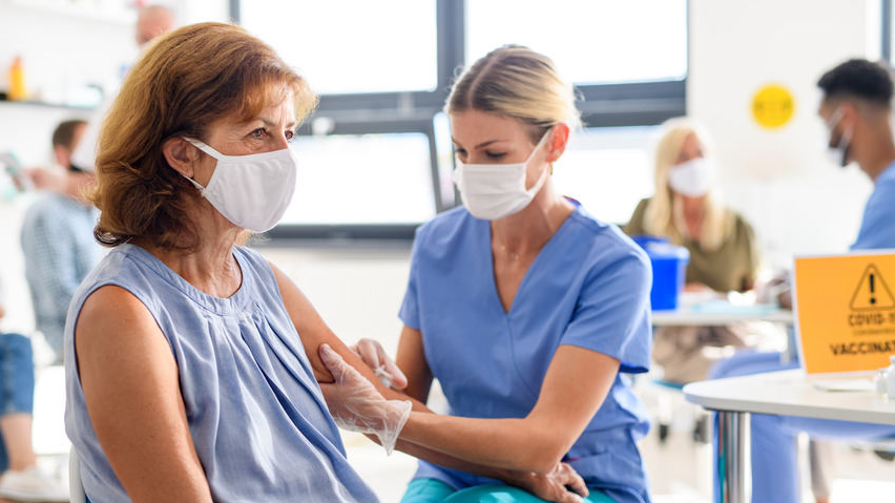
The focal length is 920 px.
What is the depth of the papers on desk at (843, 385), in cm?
159.5
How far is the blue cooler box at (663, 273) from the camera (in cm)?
278.7
